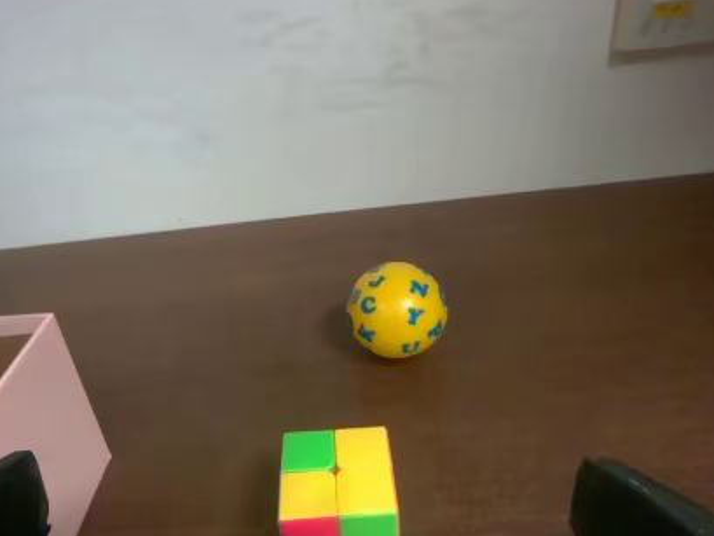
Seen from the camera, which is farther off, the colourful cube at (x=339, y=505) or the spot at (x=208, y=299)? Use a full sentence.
Between the colourful cube at (x=339, y=505) and the spot at (x=208, y=299), the object deeper in the scene is the spot at (x=208, y=299).
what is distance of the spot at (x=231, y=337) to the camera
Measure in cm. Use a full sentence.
The distance from the camera to the spot at (x=231, y=337) is 43.0cm.
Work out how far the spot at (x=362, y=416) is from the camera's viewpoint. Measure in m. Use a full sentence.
Seen from the camera, the spot at (x=362, y=416) lies at a depth of 0.349m.
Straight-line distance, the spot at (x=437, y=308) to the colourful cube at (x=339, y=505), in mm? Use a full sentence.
The estimated distance from the colourful cube at (x=339, y=505) to the spot at (x=437, y=308) is 165mm.
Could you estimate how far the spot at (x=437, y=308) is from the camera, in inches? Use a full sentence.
The distance from the camera to the spot at (x=437, y=308) is 14.5in.
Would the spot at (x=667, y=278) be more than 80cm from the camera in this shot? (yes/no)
No
